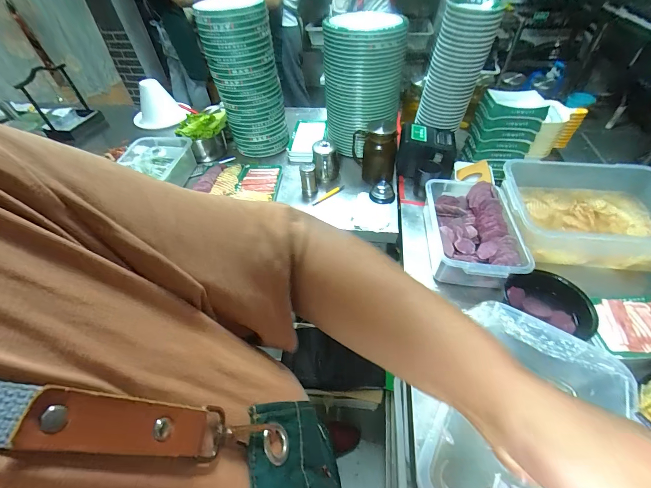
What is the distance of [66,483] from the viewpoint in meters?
0.112

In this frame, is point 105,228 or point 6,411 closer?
point 6,411

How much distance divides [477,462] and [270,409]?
495mm

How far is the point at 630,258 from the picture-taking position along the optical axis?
729 mm

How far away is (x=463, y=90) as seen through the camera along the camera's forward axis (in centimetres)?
110.8

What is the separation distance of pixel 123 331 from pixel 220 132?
1145 millimetres

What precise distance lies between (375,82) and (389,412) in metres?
1.153

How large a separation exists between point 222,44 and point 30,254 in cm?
121.7

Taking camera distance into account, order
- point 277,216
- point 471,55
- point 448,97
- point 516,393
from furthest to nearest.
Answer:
point 471,55 → point 448,97 → point 277,216 → point 516,393

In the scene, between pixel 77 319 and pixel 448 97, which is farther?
pixel 448 97

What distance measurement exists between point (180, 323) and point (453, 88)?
130.1 cm

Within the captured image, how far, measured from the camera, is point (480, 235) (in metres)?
0.757

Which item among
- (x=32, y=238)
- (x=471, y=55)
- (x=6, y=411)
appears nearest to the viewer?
(x=6, y=411)

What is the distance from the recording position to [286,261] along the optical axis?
24.6 centimetres

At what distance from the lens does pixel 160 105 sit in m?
1.250

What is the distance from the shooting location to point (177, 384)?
0.157 m

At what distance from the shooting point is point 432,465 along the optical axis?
50.8 cm

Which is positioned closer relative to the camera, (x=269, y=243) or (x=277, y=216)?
(x=269, y=243)

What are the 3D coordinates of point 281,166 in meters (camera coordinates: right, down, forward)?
(-0.163, -0.291, 1.109)

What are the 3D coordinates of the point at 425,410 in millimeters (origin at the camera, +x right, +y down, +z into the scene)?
(186, 311, 558)

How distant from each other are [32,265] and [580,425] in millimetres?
262

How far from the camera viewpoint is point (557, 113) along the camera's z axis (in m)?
1.104

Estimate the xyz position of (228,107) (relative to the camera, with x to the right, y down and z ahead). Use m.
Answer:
(-0.347, -0.490, 1.065)
